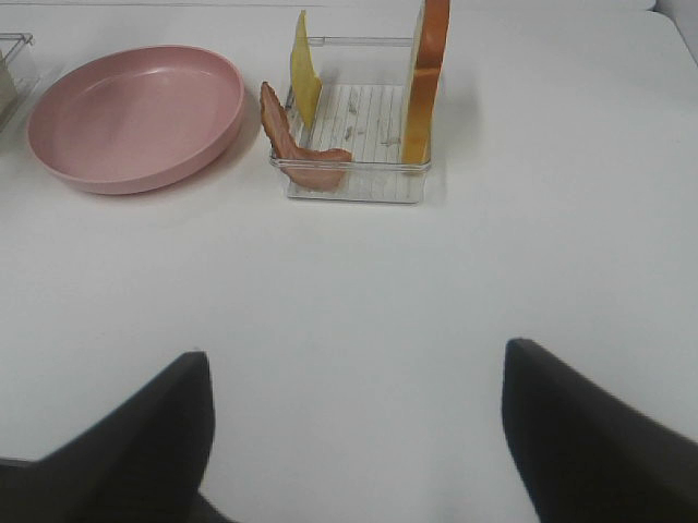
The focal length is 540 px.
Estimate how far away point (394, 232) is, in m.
0.452
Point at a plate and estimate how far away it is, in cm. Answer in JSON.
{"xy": [132, 122], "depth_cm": 54.7}
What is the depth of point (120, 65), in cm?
58.7
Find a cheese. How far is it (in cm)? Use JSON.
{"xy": [432, 21], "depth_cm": 41.6}
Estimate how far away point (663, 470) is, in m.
0.070
